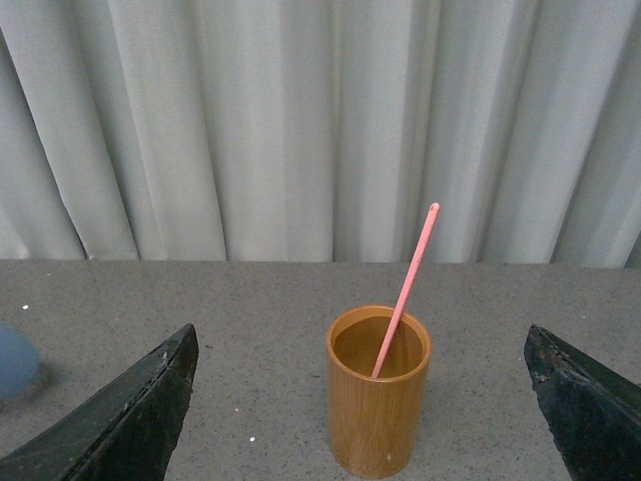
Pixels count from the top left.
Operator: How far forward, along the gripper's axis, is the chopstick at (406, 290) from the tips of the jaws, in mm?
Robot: 179 mm.
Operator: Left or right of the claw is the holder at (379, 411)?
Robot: Right.
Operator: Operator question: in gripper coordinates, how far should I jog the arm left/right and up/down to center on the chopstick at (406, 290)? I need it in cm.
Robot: 5.8 cm right / 11.8 cm down.
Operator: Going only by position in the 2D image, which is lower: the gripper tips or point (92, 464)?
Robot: Point (92, 464).
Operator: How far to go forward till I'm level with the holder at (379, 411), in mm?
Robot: 117 mm.
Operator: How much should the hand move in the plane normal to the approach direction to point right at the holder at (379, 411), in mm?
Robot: 35 mm right / 183 mm down.
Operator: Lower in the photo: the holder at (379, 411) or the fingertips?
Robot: The holder at (379, 411).
